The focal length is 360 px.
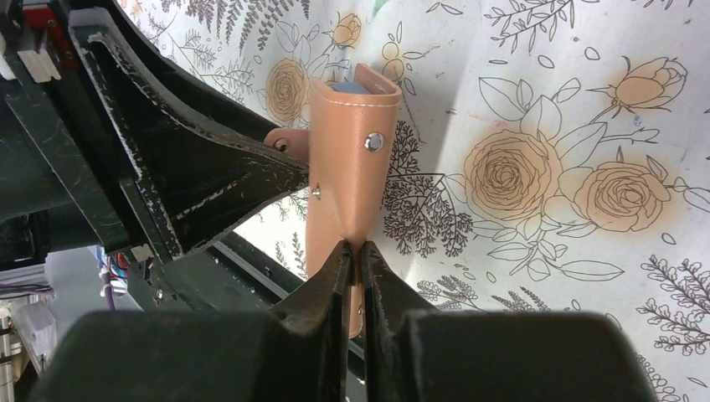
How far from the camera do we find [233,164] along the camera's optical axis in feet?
0.553

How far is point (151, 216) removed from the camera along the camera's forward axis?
0.479 feet

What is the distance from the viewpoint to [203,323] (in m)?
0.033

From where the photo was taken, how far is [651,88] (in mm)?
124

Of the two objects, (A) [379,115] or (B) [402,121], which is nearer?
(A) [379,115]

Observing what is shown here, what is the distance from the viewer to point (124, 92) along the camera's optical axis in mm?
124

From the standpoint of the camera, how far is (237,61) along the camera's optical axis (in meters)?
0.257

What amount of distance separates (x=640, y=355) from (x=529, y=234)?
0.058 metres

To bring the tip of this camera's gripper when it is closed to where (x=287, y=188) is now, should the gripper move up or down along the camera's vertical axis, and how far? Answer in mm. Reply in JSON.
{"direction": "up", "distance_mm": 28}

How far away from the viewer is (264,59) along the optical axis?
0.787 feet

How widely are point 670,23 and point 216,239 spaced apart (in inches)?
7.74

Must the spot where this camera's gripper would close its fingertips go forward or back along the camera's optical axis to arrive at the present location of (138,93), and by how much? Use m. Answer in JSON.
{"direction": "back", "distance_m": 0.022}

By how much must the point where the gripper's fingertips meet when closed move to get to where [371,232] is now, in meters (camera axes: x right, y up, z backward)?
(0.006, 0.008, 0.011)

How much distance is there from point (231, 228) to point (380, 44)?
0.394ft

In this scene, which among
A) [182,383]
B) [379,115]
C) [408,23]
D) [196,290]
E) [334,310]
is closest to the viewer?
[182,383]

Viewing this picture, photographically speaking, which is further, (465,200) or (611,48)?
(465,200)

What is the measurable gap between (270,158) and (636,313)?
16.6 centimetres

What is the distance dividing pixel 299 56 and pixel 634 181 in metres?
0.183

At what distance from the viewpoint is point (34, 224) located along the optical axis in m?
0.342

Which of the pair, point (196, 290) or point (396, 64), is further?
point (196, 290)

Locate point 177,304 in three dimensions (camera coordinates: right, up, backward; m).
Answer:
(-0.172, -0.094, -0.341)

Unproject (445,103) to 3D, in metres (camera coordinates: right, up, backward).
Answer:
(0.041, 0.048, -0.169)

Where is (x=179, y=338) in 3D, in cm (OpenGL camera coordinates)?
(-1.6, -1.2, -3.2)

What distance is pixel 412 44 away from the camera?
0.176 metres

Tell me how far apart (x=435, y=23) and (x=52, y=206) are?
0.595 ft

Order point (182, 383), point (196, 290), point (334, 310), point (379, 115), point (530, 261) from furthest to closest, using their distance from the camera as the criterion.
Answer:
point (196, 290) → point (530, 261) → point (379, 115) → point (334, 310) → point (182, 383)

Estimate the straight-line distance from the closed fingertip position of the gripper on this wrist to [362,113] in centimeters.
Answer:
5.8
